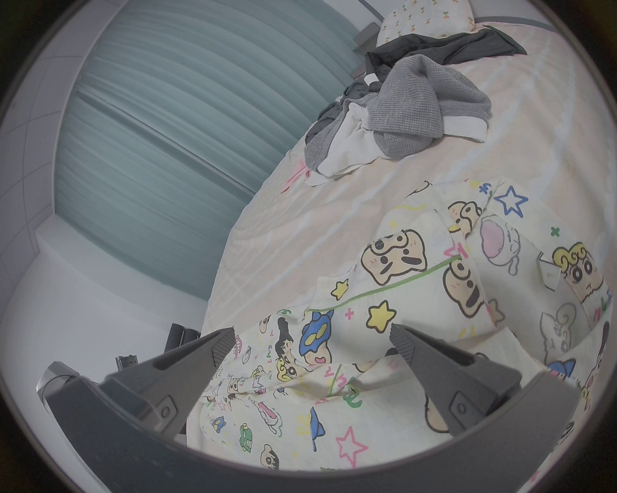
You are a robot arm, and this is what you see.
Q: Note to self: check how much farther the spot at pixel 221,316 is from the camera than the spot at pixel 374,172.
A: 0.250 metres
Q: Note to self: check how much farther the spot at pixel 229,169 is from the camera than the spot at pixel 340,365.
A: 1.097 metres
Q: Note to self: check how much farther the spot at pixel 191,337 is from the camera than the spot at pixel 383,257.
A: 1.421 metres
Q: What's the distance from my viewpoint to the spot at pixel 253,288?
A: 0.381 metres
